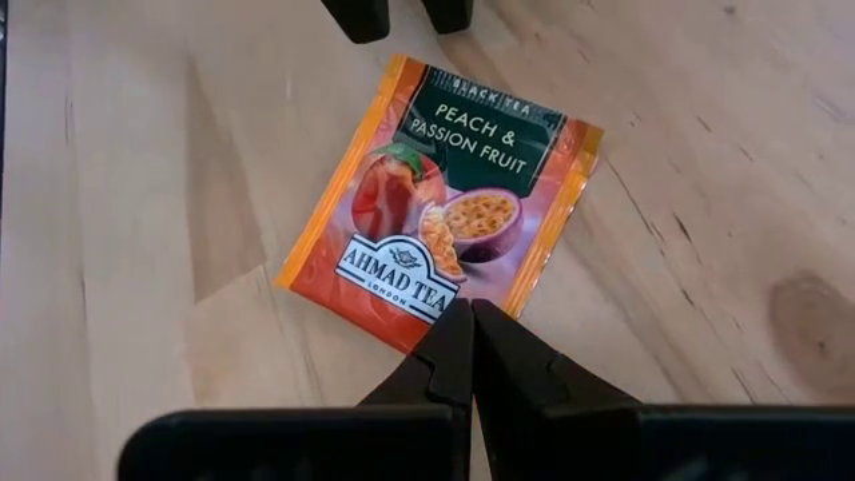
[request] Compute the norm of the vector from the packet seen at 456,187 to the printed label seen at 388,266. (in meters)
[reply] 0.026 m
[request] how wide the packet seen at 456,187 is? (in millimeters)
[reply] 59 mm
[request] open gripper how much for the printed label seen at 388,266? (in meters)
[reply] 0.016 m
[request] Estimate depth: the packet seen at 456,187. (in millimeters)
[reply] 107 mm
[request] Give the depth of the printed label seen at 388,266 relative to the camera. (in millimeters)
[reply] 107 mm
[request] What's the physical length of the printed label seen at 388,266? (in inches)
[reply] 1.2 in
